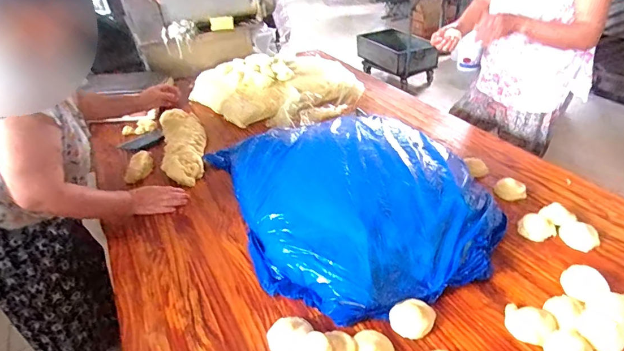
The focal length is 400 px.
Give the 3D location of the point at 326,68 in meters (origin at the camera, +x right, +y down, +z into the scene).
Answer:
(0.069, -0.510, 1.940)

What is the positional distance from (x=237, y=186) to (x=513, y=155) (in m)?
0.87

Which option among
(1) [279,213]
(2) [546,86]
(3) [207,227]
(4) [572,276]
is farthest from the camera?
(2) [546,86]

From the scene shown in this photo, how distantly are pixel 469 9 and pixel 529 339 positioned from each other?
1.27m

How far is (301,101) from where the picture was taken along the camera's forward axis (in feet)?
5.24

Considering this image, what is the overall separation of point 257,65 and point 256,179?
87.0 centimetres

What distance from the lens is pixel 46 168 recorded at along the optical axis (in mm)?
971

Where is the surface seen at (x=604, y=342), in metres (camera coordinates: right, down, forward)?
(0.522, 0.297, 0.690)

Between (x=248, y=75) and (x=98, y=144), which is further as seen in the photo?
(x=248, y=75)

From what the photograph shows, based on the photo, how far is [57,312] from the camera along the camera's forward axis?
1.15 metres

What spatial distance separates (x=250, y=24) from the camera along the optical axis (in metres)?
2.15

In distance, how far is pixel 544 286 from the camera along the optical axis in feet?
2.70

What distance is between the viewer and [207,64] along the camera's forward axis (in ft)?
7.07

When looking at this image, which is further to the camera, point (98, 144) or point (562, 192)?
point (98, 144)

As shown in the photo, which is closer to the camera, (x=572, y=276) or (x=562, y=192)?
(x=572, y=276)

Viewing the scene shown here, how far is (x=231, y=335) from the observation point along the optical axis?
79.6cm

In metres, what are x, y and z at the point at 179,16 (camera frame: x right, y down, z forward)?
(-0.657, -0.789, 2.055)

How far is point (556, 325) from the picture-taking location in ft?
2.35

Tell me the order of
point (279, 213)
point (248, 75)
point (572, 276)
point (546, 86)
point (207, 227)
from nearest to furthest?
point (572, 276), point (279, 213), point (207, 227), point (546, 86), point (248, 75)

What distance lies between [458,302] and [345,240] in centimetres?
26.2

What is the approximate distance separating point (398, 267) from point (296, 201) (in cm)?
29.9

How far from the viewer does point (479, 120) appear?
5.547 feet

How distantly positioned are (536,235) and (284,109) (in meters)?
0.99
